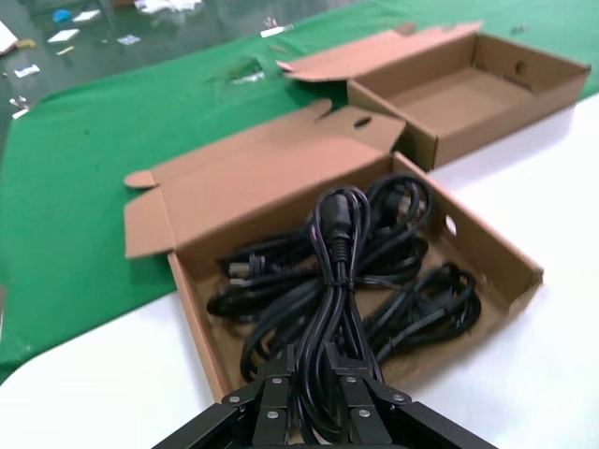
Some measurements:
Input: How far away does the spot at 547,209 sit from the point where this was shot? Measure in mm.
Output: Estimated at 373 mm.
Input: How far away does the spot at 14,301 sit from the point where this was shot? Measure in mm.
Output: Estimated at 387 mm.
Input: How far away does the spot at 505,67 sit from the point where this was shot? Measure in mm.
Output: Estimated at 543 mm.
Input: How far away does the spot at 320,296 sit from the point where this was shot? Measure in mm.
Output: Estimated at 290 mm.
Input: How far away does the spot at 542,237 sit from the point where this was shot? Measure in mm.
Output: Estimated at 351 mm.
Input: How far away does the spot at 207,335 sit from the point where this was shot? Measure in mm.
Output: Estimated at 290 mm.
